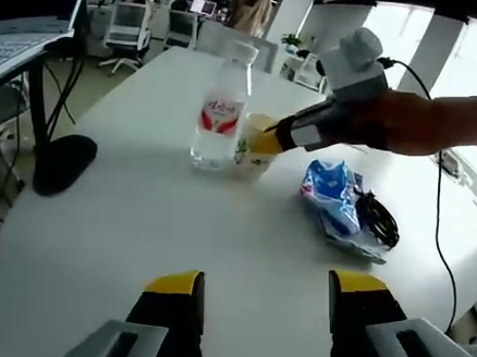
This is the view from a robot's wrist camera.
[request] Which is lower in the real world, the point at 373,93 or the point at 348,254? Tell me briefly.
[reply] It's the point at 348,254.
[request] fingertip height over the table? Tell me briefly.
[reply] The tips are 93 mm up.
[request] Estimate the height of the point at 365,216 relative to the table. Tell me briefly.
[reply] It's 19 mm up.
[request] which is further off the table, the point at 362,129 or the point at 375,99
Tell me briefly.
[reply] The point at 375,99 is higher.
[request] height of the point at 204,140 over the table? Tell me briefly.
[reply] It's 46 mm up.
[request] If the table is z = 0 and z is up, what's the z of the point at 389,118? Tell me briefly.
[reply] It's 177 mm up.
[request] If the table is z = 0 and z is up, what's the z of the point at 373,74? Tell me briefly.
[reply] It's 206 mm up.
